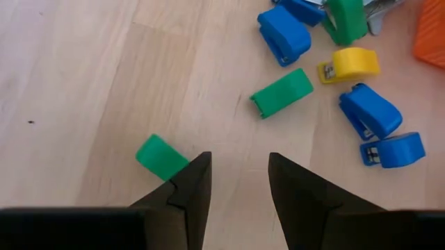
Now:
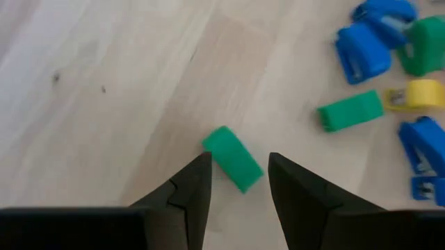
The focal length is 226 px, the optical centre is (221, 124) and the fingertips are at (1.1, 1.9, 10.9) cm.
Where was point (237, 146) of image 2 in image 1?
[167, 151]
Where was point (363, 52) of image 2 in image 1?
[282, 34]
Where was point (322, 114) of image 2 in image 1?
[255, 102]
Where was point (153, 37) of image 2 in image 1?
[74, 59]
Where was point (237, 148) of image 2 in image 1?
[168, 153]
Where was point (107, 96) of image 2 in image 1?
[35, 127]
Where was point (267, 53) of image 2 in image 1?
[192, 52]
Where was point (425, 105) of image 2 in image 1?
[353, 73]
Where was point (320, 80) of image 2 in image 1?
[250, 68]
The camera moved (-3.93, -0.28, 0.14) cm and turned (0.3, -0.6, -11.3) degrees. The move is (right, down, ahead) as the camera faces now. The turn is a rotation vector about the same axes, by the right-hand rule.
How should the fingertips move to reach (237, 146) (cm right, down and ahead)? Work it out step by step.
In image 1: (167, 151)
Lens distortion: small
Corrected for the turn = (167, 151) rotated by (-0.3, 0.6, 11.3) degrees = (165, 141)
Shift in x = 165 - 237 = -72 px
Pixels from centre = 165 - 221 = -56 px
Depth = (focal length · move right - pixels from centre · move ahead) / shift = (226 · (-3.93) - (-56) · 0.14) / (-72) = (-888.18 - (-7.84)) / (-72) = -880.34 / (-72) = 12.2 cm
Right of the camera = (x - centre x) · depth / focal length = (237 - 221) · 12.2 / 226 = 0.9 cm
Down from the camera = (y - centre y) · depth / focal length = (146 - 124) · 12.2 / 226 = 1.2 cm
Offset = (right, down, depth) - fingertips = (0.9, 1.2, 12.2) - (1.1, 1.9, 10.9) = (-0.2, -0.7, 1.3) cm
Between the fingers? maybe
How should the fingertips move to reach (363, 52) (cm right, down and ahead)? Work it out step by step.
In image 1: (282, 34)
Lens distortion: small
Corrected for the turn = (282, 34) rotated by (-0.3, 0.6, 11.3) degrees = (301, 49)
Shift in x = 301 - 363 = -62 px
Pixels from centre = 301 - 221 = 80 px
Depth = (focal length · move right - pixels from centre · move ahead) / shift = (226 · (-3.93) - 80 · 0.14) / (-62) = (-888.18 - 11.2) / (-62) = -899.38 / (-62) = 14.5 cm
Right of the camera = (x - centre x) · depth / focal length = (363 - 221) · 14.5 / 226 = 9.1 cm
Down from the camera = (y - centre y) · depth / focal length = (52 - 124) · 14.5 / 226 = -4.6 cm
Offset = (right, down, depth) - fingertips = (9.1, -4.6, 14.5) - (1.1, 1.9, 10.9) = (8.0, -6.5, 3.6) cm
Between the fingers? no
